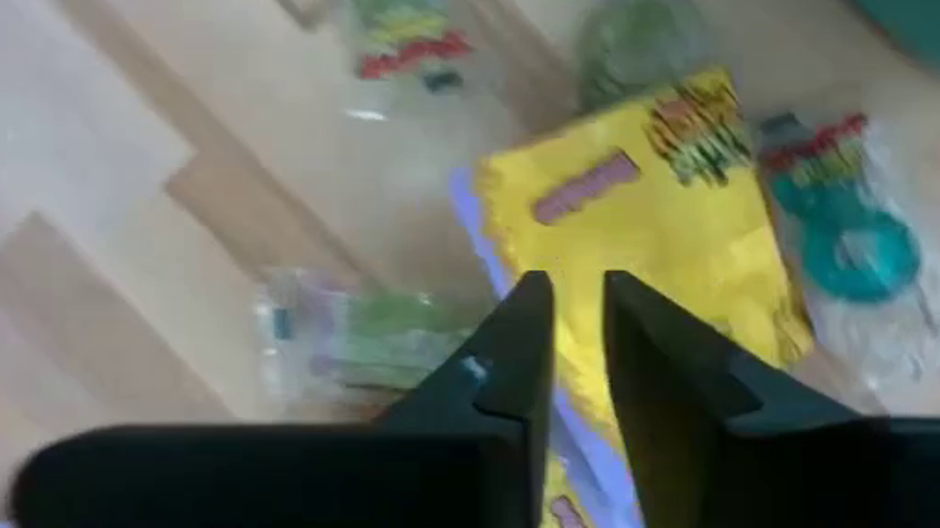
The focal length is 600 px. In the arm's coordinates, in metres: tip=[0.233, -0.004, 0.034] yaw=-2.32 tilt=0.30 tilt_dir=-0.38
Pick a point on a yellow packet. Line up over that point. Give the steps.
Yellow packet: pixel (657, 232)
Spot straight below the gripper: (593, 286)
Error right in the picture ≈ 0.013 m
Error up in the picture ≈ 0.011 m
Picture right, in the arm's axes = (cos(yaw), sin(yaw)) = (cos(-2.32), sin(-2.32)) = (-0.681, -0.732)
Picture up, in the arm's axes = (-sin(yaw), cos(yaw)) = (0.732, -0.681)
Move = error right × picture right + error up × picture up = 0.013 × (-0.681, -0.732) + 0.011 × (0.732, -0.681) = (-0.001, -0.017) m
Target = tip + move = (0.233, -0.004) + (-0.001, -0.017) = (0.232, -0.021) m
Length of the move = √((-0.001)² + (-0.017)²) = 0.017 m
Lined up already (within 0.02 m)? 0.017 < 0.02, so yes
